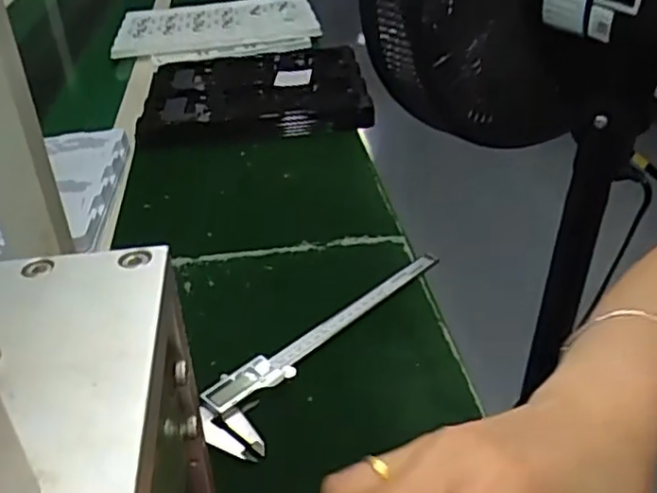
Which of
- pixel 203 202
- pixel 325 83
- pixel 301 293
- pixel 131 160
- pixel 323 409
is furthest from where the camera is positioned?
pixel 325 83

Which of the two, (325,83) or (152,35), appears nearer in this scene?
(325,83)

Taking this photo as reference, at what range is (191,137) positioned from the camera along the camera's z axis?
2.851 ft

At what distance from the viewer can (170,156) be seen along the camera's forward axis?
2.736 feet

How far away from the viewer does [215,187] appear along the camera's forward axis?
762 millimetres

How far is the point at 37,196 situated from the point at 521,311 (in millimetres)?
803

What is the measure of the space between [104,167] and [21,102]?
12.48 inches

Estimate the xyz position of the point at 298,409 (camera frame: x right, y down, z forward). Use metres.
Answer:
(-0.022, 0.117, 0.471)

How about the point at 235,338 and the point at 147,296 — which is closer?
the point at 147,296

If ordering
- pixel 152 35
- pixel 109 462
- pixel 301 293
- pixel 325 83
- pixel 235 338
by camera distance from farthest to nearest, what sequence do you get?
pixel 152 35 > pixel 325 83 > pixel 301 293 > pixel 235 338 > pixel 109 462

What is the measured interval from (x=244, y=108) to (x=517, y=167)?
0.363 meters

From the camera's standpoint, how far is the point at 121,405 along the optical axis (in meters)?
0.144

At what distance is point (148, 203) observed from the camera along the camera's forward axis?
737 mm

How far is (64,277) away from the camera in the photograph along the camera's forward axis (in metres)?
0.188

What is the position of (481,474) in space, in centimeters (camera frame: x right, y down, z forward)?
(4.8, 7.3, 21.3)

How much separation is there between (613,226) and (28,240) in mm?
535

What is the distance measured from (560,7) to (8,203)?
18.08 inches

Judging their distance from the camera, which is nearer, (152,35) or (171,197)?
(171,197)

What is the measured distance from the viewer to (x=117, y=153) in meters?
0.796

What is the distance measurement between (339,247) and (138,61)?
28.69 inches

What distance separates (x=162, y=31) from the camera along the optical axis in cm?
130.6

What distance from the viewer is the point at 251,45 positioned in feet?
3.864

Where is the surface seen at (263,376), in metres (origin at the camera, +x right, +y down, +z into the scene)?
(-0.048, 0.096, 0.480)
